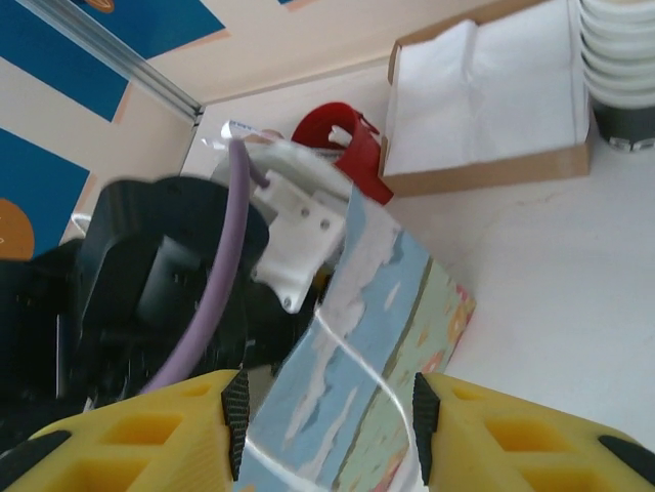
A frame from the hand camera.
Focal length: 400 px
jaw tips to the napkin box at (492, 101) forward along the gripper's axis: 38.5 cm
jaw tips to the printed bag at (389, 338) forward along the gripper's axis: 14.6 cm
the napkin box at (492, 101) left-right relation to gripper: right
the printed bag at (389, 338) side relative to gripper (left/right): right
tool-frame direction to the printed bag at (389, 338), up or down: down
